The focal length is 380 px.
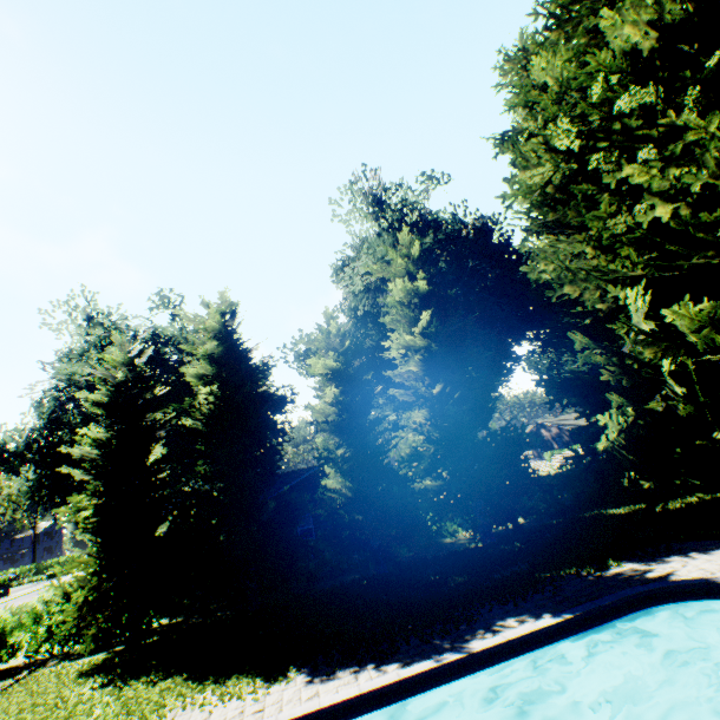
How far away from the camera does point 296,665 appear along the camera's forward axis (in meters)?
9.48

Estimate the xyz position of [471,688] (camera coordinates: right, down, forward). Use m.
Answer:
(2.34, 6.91, 7.91)

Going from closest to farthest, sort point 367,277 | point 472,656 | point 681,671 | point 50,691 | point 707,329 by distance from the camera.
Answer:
point 472,656
point 681,671
point 707,329
point 50,691
point 367,277

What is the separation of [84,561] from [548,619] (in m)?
16.3

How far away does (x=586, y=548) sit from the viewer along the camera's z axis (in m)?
13.4

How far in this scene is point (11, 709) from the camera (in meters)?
10.6

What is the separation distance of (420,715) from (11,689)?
13.7m

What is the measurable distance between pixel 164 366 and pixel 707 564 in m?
37.7

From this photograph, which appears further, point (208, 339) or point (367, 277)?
point (367, 277)

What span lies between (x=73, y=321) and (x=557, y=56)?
34544mm

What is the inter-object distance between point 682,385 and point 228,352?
1695 cm

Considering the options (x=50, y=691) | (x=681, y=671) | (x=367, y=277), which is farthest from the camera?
(x=367, y=277)

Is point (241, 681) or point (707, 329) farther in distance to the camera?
point (707, 329)

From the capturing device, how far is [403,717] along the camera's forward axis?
7.56m

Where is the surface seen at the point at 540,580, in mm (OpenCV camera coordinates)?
(5457, 6690, 11435)

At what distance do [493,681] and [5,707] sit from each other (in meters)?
13.8

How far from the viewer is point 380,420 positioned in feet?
56.2

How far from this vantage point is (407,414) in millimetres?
20313

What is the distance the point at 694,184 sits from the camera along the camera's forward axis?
10.9 m

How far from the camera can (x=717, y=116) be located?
10270 mm

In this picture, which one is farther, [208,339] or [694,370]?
[208,339]

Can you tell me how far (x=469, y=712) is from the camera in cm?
777

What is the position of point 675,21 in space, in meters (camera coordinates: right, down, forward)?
(10.53, -11.28, 12.56)
